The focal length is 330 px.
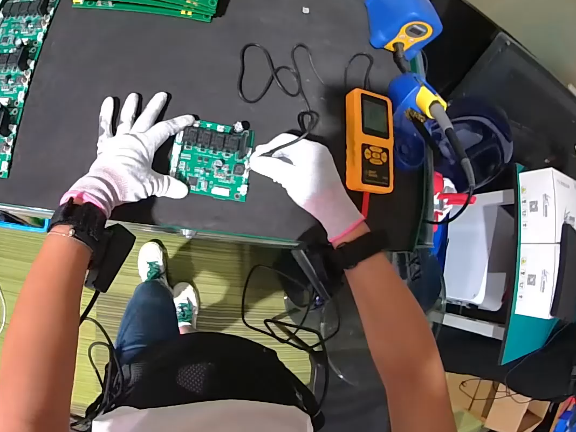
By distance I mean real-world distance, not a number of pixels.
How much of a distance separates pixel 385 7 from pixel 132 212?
1.636ft

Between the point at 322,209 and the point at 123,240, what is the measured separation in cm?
20.7

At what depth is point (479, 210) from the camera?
111.5cm

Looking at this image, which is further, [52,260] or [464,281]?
[464,281]

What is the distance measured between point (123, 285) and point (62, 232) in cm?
109.9

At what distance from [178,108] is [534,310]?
968mm

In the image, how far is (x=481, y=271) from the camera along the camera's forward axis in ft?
3.393

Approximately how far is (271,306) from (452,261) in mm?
724

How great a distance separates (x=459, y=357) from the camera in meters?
1.217

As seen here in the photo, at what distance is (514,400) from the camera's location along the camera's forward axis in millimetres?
1001

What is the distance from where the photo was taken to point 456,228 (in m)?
1.171

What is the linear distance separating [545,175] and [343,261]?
78.3 centimetres

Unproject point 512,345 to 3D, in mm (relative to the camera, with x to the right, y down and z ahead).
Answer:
(692, 375, 772)

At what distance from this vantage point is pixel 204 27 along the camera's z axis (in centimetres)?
39.2

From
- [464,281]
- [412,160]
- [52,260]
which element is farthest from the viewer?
[464,281]

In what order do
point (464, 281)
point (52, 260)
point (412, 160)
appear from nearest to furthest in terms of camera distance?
point (52, 260)
point (412, 160)
point (464, 281)

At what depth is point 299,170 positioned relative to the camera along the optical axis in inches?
13.90

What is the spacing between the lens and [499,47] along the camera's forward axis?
71.4 centimetres

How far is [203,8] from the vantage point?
36.4 centimetres

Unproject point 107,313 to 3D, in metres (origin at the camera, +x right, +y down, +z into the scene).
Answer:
(-0.658, 0.366, 1.058)

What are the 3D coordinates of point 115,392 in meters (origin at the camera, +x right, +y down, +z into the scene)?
(-0.209, 0.224, 0.331)

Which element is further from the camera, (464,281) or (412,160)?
(464,281)
